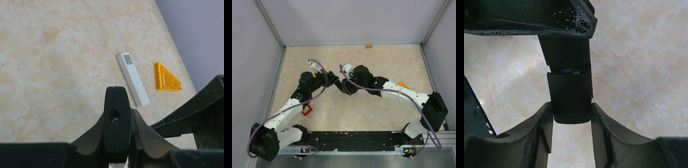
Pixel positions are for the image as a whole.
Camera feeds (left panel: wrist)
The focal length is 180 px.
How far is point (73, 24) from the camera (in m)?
0.42
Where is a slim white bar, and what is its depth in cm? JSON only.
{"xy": [133, 78], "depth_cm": 47.0}
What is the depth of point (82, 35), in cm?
42.8
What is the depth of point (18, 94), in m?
0.29
